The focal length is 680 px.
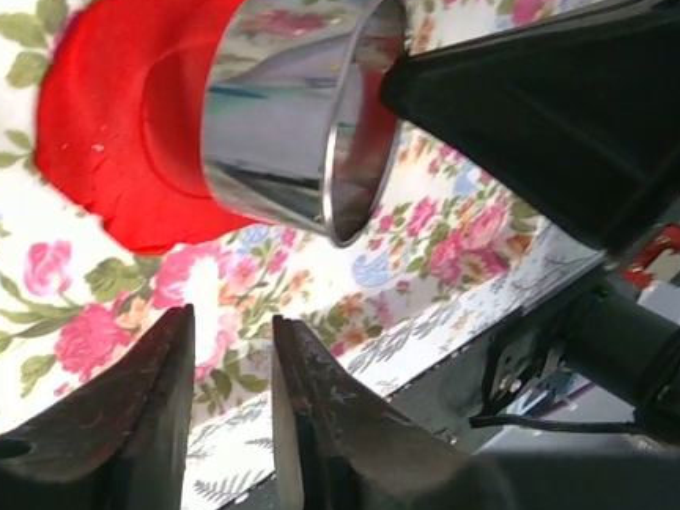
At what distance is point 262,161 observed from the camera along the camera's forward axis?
168 mm

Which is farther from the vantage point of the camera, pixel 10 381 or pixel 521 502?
pixel 10 381

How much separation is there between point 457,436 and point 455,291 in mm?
158

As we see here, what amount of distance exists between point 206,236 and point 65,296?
0.170 feet

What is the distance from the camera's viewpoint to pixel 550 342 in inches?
18.92

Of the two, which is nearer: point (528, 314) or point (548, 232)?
point (548, 232)

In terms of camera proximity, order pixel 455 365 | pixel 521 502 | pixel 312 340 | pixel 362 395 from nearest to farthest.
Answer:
pixel 521 502 < pixel 362 395 < pixel 312 340 < pixel 455 365

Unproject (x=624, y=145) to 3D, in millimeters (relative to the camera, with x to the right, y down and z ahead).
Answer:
(75, -29, 192)

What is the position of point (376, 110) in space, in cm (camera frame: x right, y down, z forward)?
(1.1, -4.5, 21.2)

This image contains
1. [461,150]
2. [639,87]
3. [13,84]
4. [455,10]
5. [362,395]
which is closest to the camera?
[362,395]

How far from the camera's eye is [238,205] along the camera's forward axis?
0.185 m

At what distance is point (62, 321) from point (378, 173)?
0.362ft

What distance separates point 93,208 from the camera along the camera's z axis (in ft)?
0.620

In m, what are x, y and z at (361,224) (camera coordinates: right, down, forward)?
(0.006, -0.009, 0.210)

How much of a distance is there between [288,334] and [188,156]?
9.5 cm

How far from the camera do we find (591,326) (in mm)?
483

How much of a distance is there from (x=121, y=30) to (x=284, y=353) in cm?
10.6

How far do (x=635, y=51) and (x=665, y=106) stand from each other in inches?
0.63

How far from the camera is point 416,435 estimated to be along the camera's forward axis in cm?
8.5

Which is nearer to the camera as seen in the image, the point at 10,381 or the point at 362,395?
the point at 362,395

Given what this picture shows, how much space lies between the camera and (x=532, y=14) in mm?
310

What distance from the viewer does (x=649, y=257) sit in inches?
7.43

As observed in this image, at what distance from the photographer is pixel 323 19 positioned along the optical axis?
0.167m
